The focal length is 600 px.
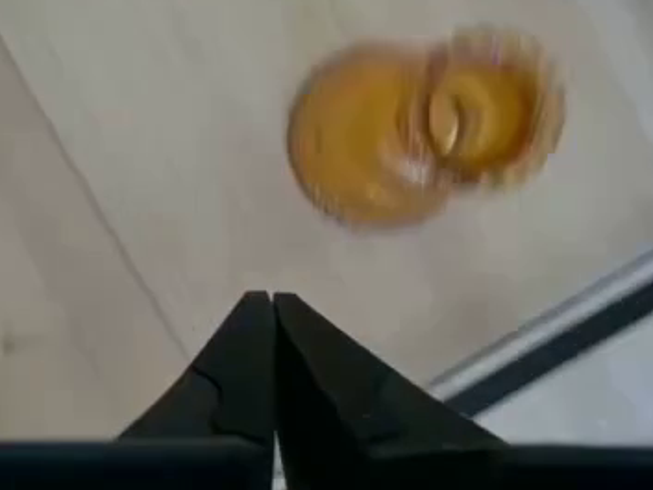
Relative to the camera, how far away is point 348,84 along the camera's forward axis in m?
0.222

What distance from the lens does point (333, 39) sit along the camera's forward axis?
0.227 meters

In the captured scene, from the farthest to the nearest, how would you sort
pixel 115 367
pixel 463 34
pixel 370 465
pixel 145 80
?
pixel 115 367 > pixel 463 34 > pixel 145 80 > pixel 370 465

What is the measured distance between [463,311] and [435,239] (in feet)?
0.100

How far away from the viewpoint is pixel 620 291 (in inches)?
10.14

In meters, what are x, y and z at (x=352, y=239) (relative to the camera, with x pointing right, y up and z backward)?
(0.009, 0.002, -0.235)

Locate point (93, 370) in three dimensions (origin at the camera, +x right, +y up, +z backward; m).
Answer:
(-0.146, -0.079, -0.361)

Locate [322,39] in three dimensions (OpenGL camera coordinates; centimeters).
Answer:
(-0.2, 7.7, -22.6)

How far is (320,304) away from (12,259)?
0.721 ft

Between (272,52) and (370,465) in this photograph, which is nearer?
(370,465)

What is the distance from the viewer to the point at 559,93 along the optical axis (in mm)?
246

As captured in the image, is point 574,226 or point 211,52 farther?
point 574,226

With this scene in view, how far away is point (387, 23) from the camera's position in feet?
0.754

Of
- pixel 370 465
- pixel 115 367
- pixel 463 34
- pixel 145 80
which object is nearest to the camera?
pixel 370 465

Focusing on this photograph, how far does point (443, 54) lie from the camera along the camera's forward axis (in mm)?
233

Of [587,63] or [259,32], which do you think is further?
[587,63]

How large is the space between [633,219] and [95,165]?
20.9cm

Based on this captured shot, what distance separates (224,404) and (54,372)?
0.337 metres

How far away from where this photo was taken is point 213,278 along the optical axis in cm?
22.6

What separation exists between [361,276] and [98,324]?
0.200 meters

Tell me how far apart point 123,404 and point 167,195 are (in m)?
0.202

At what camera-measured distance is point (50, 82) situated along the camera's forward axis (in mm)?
207

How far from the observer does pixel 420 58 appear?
0.745ft
